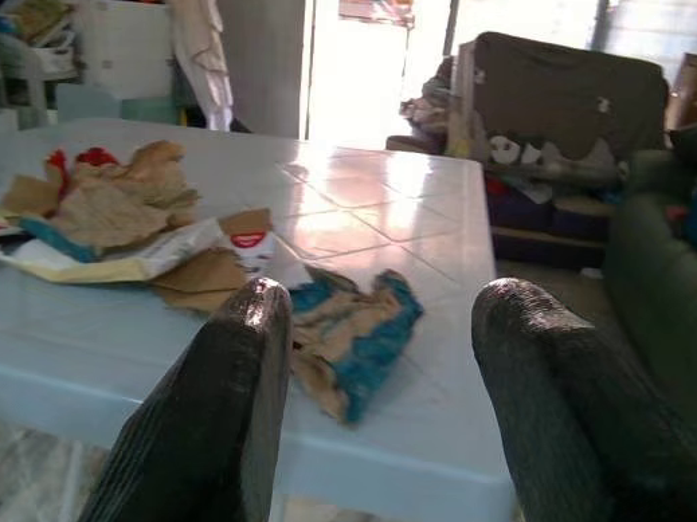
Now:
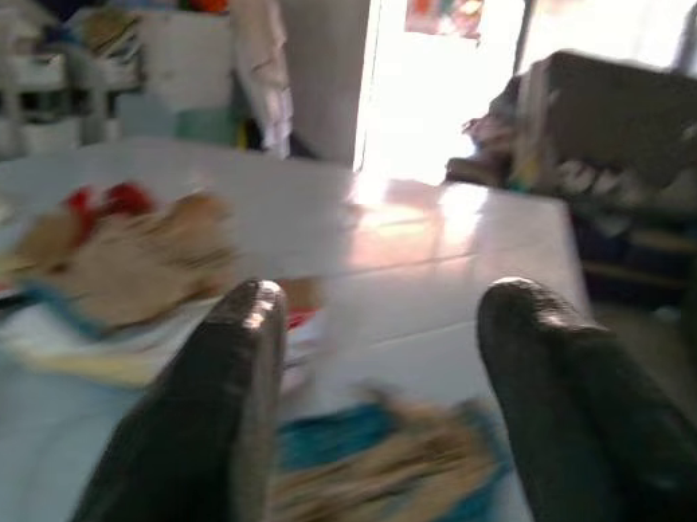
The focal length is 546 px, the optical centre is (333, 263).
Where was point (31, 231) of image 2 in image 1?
[14, 189]
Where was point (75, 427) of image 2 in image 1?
[89, 314]
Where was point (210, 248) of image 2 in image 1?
[178, 192]
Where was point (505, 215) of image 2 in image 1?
[431, 173]
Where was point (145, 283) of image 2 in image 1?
[128, 217]
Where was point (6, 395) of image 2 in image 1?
[27, 298]
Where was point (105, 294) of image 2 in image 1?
[95, 226]
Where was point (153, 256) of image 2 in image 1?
[131, 199]
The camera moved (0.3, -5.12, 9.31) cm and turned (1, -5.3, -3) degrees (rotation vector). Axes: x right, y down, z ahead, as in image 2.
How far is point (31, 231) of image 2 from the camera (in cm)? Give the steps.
Match in image 1: (14, 189)
Lens distortion: small
Corrected for the turn = (14, 189) rotated by (-1, 5.3, 3) degrees = (83, 187)
Parallax in x = 83 - 31 = 52 px
Pixels from centre = 83 - 333 = -250 px
Depth = (focal length · move right - pixels from centre · move ahead) / parallax = (546 · 0.3 - (-250) · 9.31) / 52 = (163.8 - (-2327.5)) / 52 = 2491.3 / 52 = 47.9 cm
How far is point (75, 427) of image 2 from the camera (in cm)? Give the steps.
Match in image 1: (89, 314)
Lens distortion: small
Corrected for the turn = (89, 314) rotated by (-1, 5.3, 3) degrees = (145, 311)
Parallax in y = 311 - 427 = -116 px
Pixels from centre = 311 - 263 = 48 px
Depth = (focal length · move down - pixels from centre · move ahead) / parallax = (546 · (-5.12) - 48 · 9.31) / (-116) = (-2795.52 - 446.88) / (-116) = -3242.4 / (-116) = 28.0 cm
